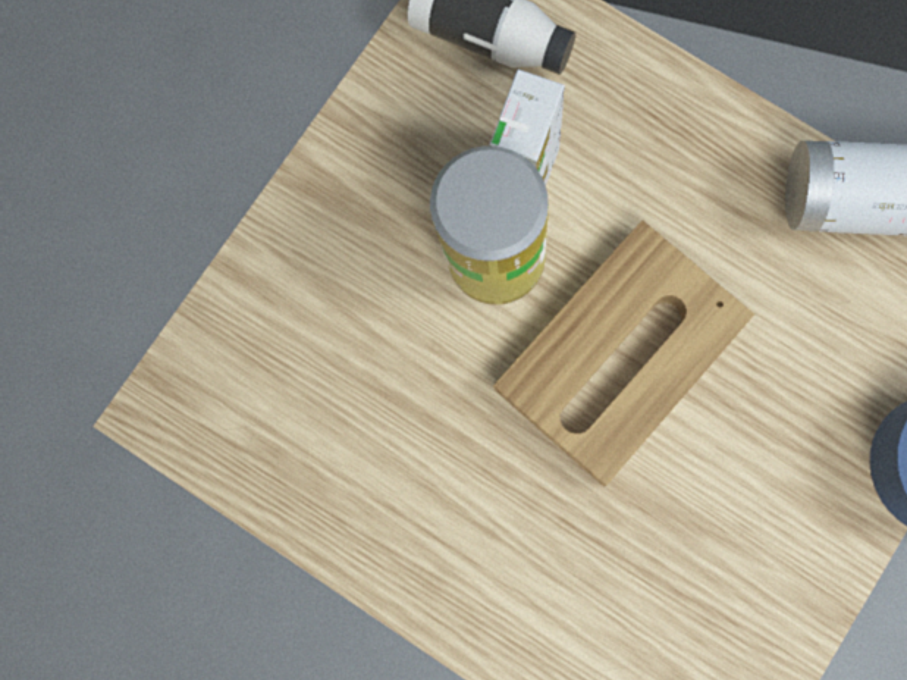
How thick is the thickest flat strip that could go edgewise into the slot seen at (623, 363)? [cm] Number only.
2.2
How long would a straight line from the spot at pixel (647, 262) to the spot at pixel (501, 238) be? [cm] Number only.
13.6
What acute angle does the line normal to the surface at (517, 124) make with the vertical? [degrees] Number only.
0
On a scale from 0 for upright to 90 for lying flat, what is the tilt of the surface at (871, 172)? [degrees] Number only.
90
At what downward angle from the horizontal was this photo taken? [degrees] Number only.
79
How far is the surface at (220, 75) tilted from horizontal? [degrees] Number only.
0
